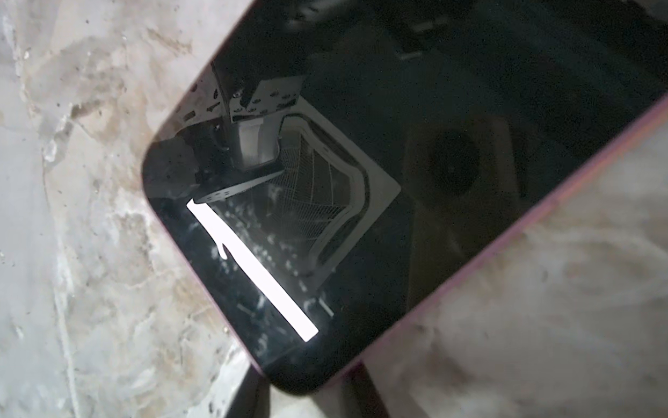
Operator: For this image, determine the depth of the point at (184,395). Give it in inches.
Robot: 4.9in
Operator: Give me the range from the camera to the point at (618,264). Give it in inches.
Robot: 3.1in
Operator: Estimate the camera's range to the point at (27,245). Give it in inches.
Robot: 5.6in
